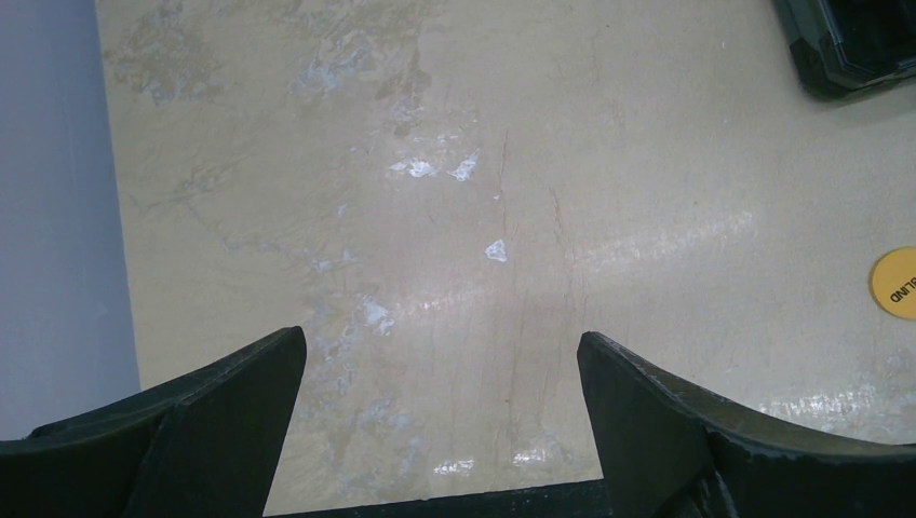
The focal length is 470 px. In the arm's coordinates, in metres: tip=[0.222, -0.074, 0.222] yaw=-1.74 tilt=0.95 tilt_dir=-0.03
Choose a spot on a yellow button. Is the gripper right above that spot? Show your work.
Yellow button: pixel (894, 267)
Where the gripper would land: (507, 319)
Gap right in the picture ≈ 0.263 m
Gap up in the picture ≈ 0.037 m
Picture right, in the arm's axes = (cos(yaw), sin(yaw)) = (cos(-1.74), sin(-1.74)) = (-0.168, -0.986)
Picture up, in the arm's axes = (-sin(yaw), cos(yaw)) = (0.986, -0.168)
Move = gap right × picture right + gap up × picture up = 0.263 × (-0.168, -0.986) + 0.037 × (0.986, -0.168) = (-0.008, -0.266) m
Goal = tip + move = (0.222, -0.074) + (-0.008, -0.266) = (0.214, -0.340) m
Length of the move = √((-0.008)² + (-0.266)²) = 0.266 m
Lined up (within 0.02 m)? 0.266 ≥ 0.02, so no
